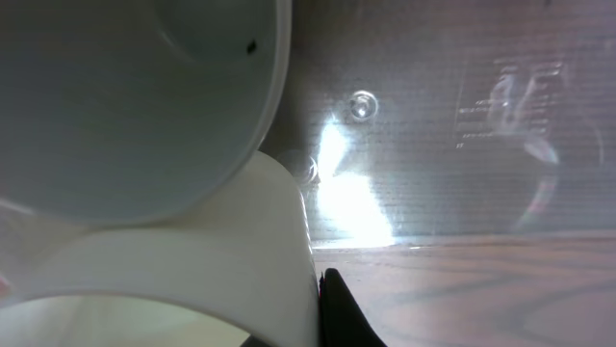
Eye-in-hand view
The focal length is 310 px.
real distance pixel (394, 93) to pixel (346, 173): 42 millimetres
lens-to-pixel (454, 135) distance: 136 millimetres
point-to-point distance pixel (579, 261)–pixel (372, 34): 170 millimetres
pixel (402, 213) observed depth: 159 millimetres
